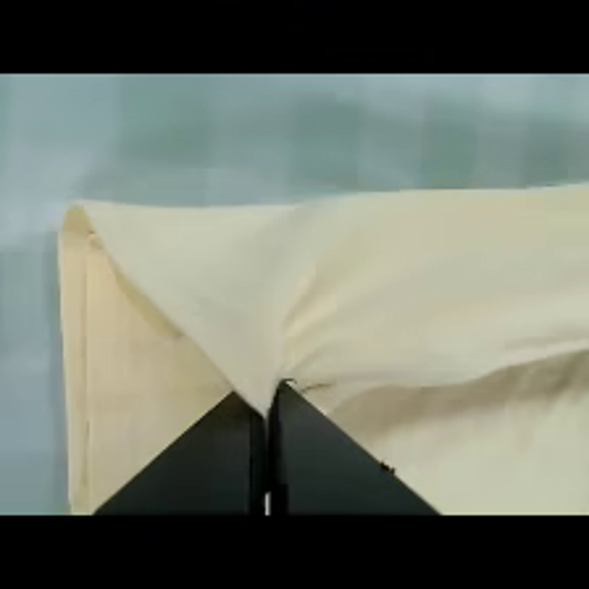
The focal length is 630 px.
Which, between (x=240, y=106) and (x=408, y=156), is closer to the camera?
(x=240, y=106)

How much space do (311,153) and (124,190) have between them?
93mm

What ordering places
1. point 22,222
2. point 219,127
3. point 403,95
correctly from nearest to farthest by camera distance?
point 22,222, point 219,127, point 403,95

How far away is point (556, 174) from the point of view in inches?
15.39

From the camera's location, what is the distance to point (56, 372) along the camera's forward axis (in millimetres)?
251

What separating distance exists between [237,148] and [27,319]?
0.378 ft

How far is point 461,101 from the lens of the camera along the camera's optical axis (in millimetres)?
345

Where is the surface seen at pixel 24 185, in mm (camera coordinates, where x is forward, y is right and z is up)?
(238, -94, 45)

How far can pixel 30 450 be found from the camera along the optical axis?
9.78 inches

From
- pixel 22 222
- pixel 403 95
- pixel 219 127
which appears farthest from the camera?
pixel 403 95

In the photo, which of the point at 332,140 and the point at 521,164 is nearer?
the point at 332,140

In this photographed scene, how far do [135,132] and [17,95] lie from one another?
4.6 centimetres

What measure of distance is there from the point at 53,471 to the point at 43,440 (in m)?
0.01

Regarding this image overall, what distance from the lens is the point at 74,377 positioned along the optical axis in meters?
0.25

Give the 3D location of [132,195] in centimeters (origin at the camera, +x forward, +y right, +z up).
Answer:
(25.9, -5.8, 4.5)

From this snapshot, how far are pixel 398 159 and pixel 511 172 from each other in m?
0.09

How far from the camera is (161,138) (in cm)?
26.3

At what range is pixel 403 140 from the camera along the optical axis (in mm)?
327

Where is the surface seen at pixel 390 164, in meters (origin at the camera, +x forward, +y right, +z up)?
(0.324, 0.060, 0.072)

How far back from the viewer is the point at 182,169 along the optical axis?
0.883 ft

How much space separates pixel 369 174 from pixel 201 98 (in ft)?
0.31

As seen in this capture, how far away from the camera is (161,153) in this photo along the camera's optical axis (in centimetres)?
26.4
